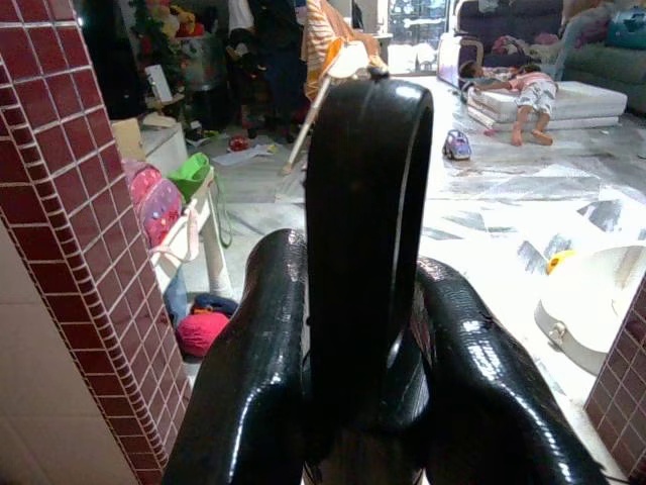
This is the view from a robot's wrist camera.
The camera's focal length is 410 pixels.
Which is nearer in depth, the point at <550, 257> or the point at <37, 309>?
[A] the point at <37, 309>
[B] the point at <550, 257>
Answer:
A
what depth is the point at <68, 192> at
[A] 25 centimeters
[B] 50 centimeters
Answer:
B
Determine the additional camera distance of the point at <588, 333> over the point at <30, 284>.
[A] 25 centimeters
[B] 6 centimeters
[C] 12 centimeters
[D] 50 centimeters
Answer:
D
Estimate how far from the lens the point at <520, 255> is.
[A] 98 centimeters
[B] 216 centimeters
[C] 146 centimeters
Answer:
C
